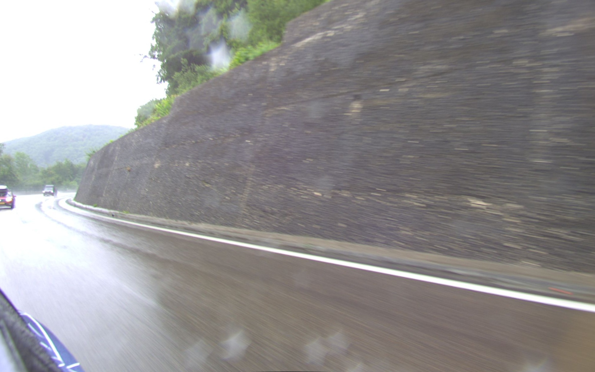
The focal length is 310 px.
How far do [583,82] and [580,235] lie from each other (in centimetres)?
272

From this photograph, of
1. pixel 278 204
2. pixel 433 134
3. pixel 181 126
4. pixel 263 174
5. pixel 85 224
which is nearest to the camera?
pixel 433 134

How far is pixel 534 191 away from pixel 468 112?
2.09 meters

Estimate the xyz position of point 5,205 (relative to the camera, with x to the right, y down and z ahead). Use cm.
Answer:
(-2640, 180, 2843)

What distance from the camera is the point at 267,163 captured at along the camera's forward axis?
35.7ft

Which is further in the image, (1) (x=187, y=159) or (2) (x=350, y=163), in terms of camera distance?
(1) (x=187, y=159)

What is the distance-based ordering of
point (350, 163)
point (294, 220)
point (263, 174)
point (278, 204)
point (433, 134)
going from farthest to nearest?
1. point (263, 174)
2. point (278, 204)
3. point (294, 220)
4. point (350, 163)
5. point (433, 134)

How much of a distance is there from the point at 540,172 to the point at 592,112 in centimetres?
127

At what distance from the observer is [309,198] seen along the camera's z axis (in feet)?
30.2

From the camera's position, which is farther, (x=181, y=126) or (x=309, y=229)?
(x=181, y=126)

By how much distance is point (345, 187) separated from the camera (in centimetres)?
847

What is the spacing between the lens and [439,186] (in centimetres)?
678

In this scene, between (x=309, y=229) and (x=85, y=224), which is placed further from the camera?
(x=85, y=224)

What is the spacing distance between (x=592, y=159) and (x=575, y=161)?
0.22 m

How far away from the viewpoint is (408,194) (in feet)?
23.6

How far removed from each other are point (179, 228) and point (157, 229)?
85 centimetres

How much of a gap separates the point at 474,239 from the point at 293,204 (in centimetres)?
504

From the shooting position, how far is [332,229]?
831 centimetres

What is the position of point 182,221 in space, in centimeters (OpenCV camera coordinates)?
(-504, 161, 1409)

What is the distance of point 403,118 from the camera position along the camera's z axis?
792 centimetres

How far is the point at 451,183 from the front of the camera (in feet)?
21.7

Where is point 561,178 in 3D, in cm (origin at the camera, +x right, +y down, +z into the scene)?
(472, -11, 544)

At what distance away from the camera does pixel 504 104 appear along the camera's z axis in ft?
20.9
